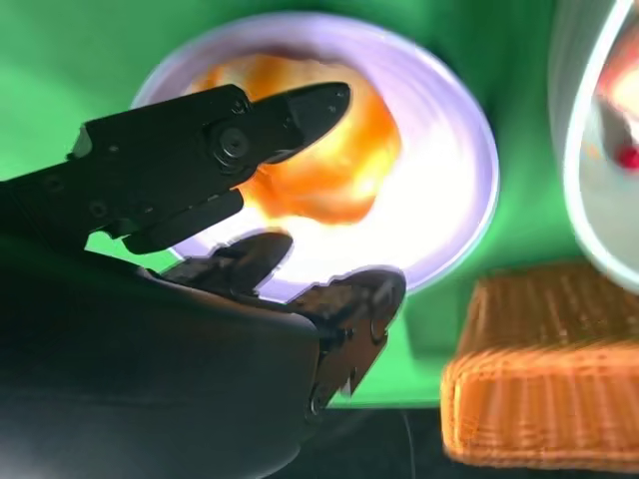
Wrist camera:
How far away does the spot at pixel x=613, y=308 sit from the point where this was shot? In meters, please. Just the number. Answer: 0.23
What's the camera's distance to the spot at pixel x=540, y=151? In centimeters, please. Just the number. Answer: 21
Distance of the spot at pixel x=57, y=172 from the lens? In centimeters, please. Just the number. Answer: 6
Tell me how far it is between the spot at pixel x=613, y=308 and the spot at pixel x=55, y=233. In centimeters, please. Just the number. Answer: 28
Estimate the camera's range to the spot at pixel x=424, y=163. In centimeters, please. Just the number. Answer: 21
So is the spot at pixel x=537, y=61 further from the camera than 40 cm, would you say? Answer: no
